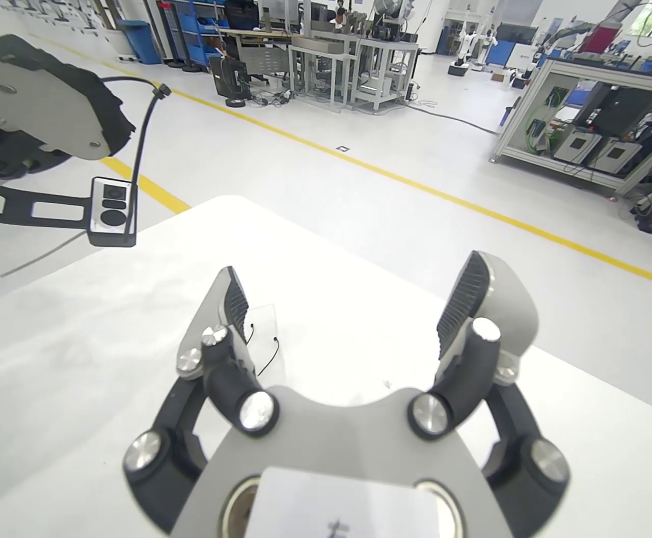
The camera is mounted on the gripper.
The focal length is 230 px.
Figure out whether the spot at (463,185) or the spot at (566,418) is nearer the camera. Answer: spot at (566,418)
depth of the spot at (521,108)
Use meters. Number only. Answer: 2.27
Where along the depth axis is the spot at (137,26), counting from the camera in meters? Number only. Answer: 3.55
